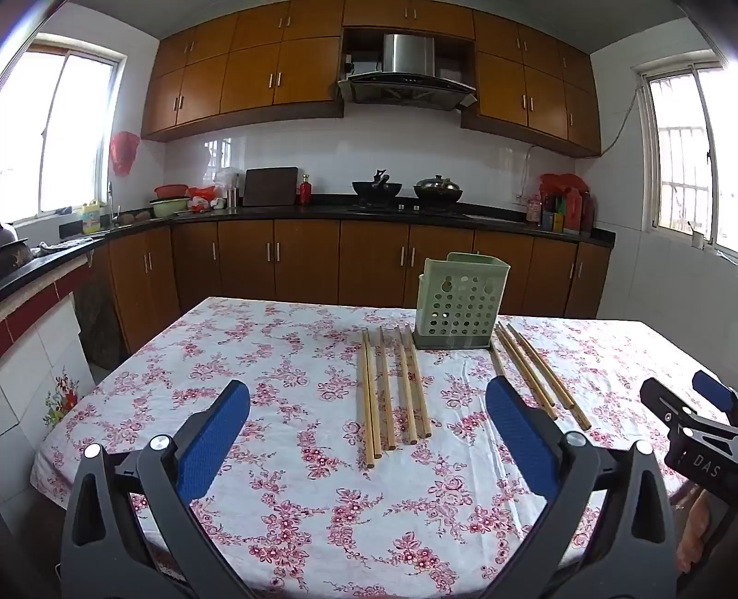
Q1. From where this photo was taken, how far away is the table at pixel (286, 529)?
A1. Approximately 15.3 centimeters.

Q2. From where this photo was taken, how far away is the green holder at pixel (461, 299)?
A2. Approximately 40.2 centimeters.

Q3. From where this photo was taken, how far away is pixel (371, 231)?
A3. Approximately 149.7 centimeters.

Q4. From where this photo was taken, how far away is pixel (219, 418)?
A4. Approximately 8.2 centimeters.

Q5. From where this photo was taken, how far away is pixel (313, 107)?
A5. Approximately 150.7 centimeters.

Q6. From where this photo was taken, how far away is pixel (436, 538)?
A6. Approximately 15.2 centimeters.

